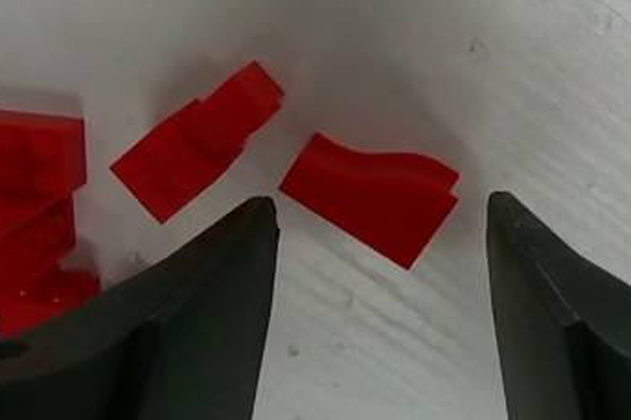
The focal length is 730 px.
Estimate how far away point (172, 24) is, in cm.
15.5
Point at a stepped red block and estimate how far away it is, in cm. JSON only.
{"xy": [389, 201], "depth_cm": 15.1}
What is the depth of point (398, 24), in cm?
15.1
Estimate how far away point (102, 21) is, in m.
0.156
